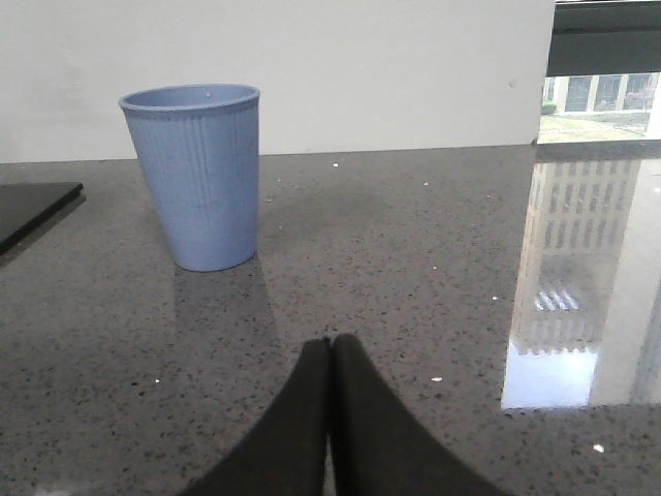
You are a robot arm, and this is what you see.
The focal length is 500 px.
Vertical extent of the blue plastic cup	4.2 inches
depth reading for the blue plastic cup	11.1 inches
